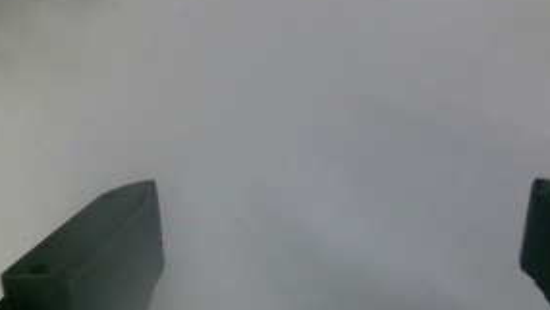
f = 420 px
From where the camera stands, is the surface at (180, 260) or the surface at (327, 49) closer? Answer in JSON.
{"estimate": "surface at (180, 260)"}
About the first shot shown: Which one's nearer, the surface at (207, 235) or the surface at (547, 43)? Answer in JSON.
{"estimate": "surface at (207, 235)"}
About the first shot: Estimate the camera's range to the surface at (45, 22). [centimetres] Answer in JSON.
{"estimate_cm": 26.8}
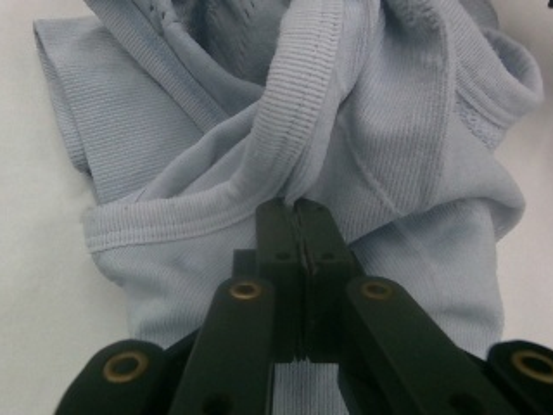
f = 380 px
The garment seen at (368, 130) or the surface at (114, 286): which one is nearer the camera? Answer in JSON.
{"estimate": "garment seen at (368, 130)"}
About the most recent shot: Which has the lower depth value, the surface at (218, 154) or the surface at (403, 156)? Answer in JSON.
{"estimate": "surface at (403, 156)"}
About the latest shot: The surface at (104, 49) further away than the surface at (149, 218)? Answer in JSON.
{"estimate": true}
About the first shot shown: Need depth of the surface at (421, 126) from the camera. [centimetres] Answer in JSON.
{"estimate_cm": 16.8}
